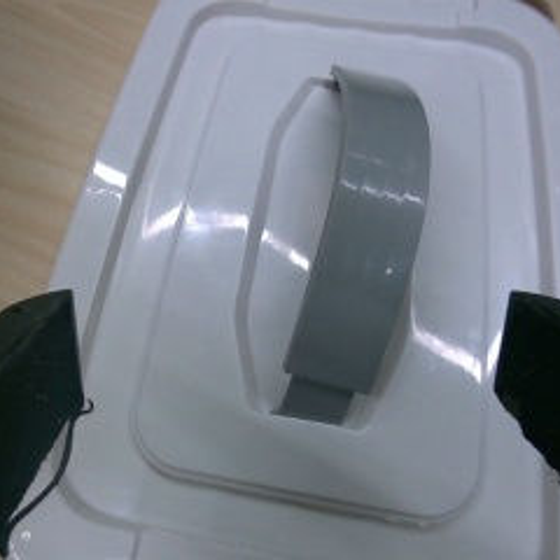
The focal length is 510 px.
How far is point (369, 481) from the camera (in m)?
0.146
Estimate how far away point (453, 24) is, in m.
0.205
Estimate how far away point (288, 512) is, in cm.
14.3
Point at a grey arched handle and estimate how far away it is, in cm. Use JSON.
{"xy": [362, 250], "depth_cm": 12.7}
